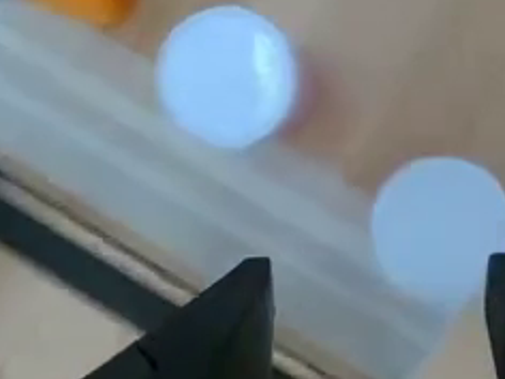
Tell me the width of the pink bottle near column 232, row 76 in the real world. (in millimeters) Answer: 27 millimeters.
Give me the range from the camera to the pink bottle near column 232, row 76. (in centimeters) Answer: 12.8 centimeters.
